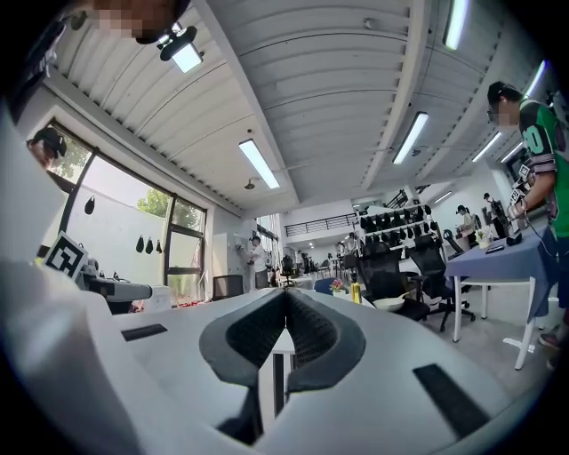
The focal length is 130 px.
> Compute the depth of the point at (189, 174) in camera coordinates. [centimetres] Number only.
228.8
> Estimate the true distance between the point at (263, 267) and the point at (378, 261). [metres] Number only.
2.363
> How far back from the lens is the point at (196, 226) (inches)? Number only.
113.7
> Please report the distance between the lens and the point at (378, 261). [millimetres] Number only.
1357
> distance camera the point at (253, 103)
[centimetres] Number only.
117.4
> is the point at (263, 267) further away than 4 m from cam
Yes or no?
No
